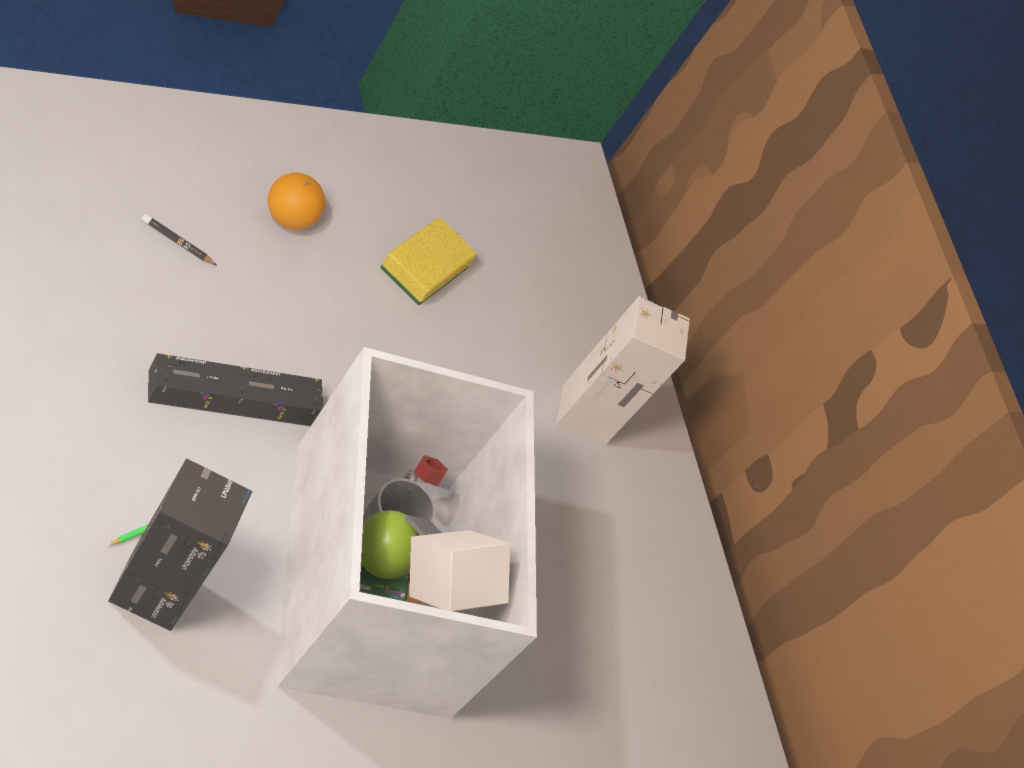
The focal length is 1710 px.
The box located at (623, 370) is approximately 0.1 m in width.
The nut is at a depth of 1.9 m.
